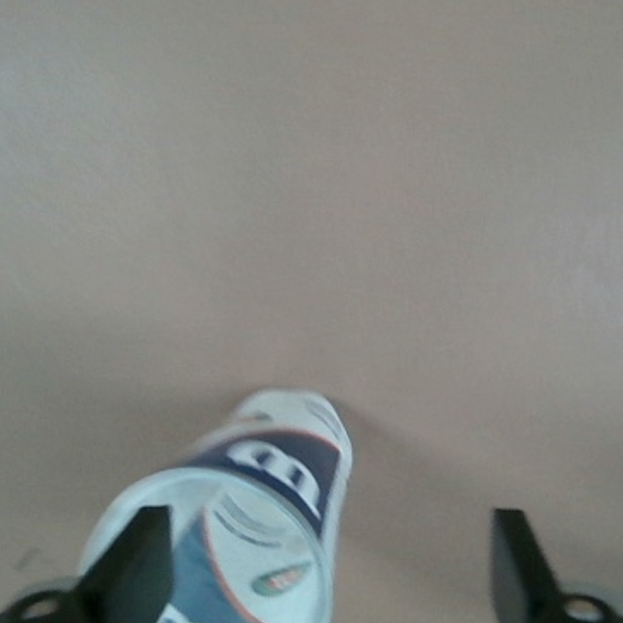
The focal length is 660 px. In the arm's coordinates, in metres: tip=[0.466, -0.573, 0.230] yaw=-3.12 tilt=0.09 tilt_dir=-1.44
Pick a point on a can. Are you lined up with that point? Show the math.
Can: at (255, 499)
Going straight down, the gripper lands at: (360, 408)
Gap right in the image ≈ -0.027 m
Gap up in the image ≈ 0.002 m
Image right, in the arm's axes = (cos(yaw), sin(yaw)) = (cos(-3.12), sin(-3.12)) = (-1.000, -0.022)
Image up, in the arm's axes = (-sin(yaw), cos(yaw)) = (0.022, -1.000)
Move = gap right * image right + gap up * image up = -0.027 * (-1.000, -0.022) + 0.002 * (0.022, -1.000) = (0.027, -0.001) m
Goal = tip + move = (0.466, -0.573) + (0.027, -0.001) = (0.493, -0.574) m
Length of the move = sqrt(0.027^2 + (-0.001)^2) = 0.027 m
Lined up (within 0.02 m)? 0.027 >= 0.02, so no
